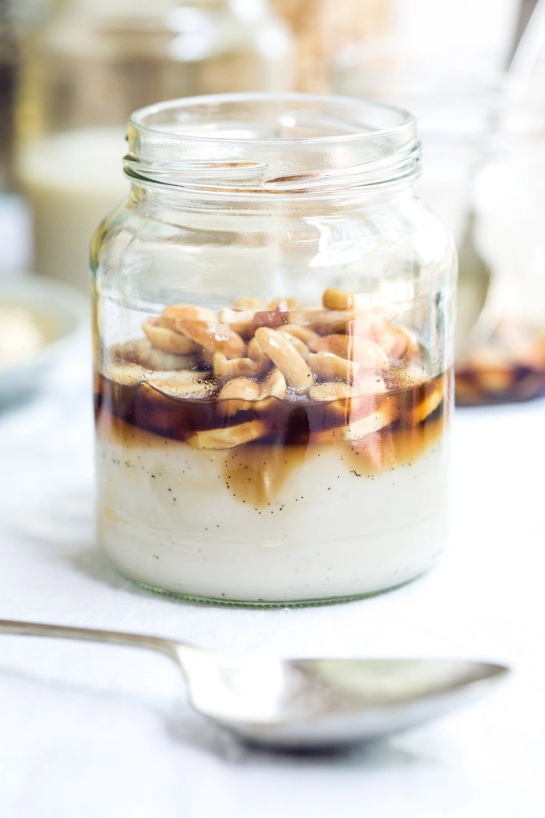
The peanut at (228, 436) appears at a camera distance of 0.316 metres.
As the crow flies, the panna cotta at (272, 451) to the brown syrup at (284, 430) is 0.005 metres.
Along the camera's viewing axis, the panna cotta at (272, 451) is 0.315 metres out.
The depth of the brown syrup at (284, 430) is 0.314 metres.
The distance from the camera to the white cream layer at (276, 537) is 0.318 metres.
Between the glass jar at (270, 352) and point (502, 442), the greater distance from the camera belongs to point (502, 442).
Looking through the camera, the pile of nut at (273, 359) is about 0.314 metres away.
Looking through the camera, point (401, 191) is about 0.331 metres away.
